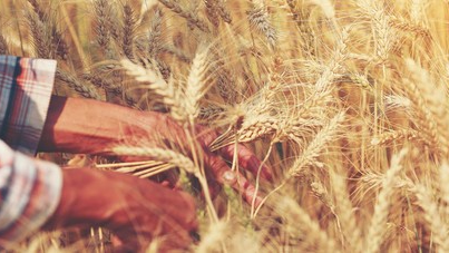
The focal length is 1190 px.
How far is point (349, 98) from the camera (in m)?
2.032
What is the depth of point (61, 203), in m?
1.298
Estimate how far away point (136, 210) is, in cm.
135.4
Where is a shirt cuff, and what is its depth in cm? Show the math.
Pixel: (20, 100)
Edges: (12, 147), (27, 58)
Span in the image = √((27 - 12)² + (147 - 58)²) = 90 px
Physical span ≈ 11.5 cm
Depth = focal length · physical span / span in the image = 1190 · 11.5 / 90 = 152.1 cm
